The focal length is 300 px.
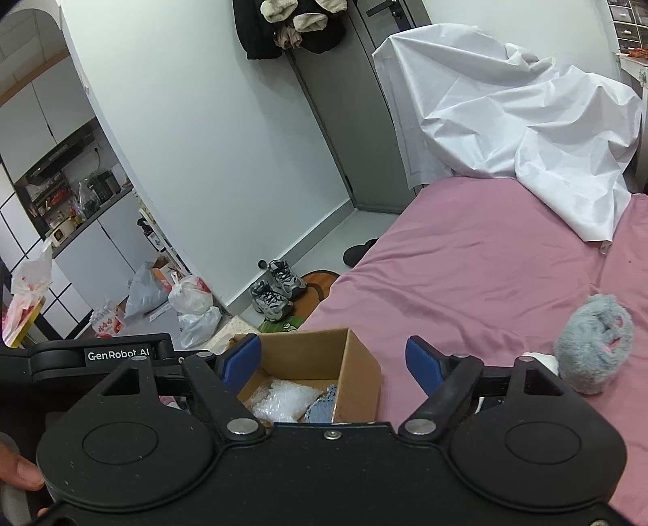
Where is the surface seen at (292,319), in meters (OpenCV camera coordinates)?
(-0.153, 0.203, 1.148)

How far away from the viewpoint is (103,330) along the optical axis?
63.39 inches

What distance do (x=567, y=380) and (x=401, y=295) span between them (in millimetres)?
233

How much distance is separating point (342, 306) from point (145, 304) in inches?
68.64

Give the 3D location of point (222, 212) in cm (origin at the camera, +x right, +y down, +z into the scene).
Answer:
(-46.8, -23.5, 122.4)

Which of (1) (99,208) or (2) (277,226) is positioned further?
(1) (99,208)

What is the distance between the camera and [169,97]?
93.5 cm

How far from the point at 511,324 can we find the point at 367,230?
3.970 ft

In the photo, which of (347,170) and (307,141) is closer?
(307,141)

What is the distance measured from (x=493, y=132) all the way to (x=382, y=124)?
29.25 inches

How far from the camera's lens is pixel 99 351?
103mm

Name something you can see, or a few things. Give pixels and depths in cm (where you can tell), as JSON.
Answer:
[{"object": "fluffy grey plush toy", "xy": [593, 348]}, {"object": "crumpled white sheet", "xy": [527, 121], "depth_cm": 50.6}]

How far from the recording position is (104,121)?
81.7 cm

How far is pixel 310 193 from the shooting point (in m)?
1.49

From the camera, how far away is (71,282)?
1.60m

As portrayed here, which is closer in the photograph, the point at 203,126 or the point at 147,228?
the point at 203,126

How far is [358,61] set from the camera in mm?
1024

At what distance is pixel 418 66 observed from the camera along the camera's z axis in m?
0.56
